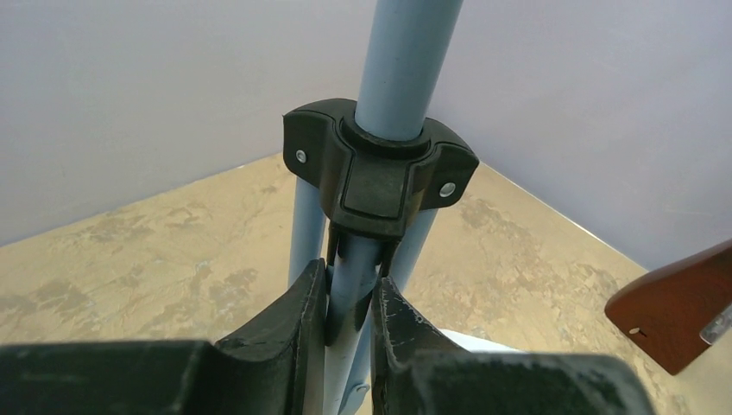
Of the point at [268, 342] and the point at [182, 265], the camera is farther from the point at [182, 265].
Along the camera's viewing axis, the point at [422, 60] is 9.0 centimetres out.
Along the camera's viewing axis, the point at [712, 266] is 42.5 centimetres out.
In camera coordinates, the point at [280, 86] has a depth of 55.8 centimetres.
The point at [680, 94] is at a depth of 54.7 centimetres.
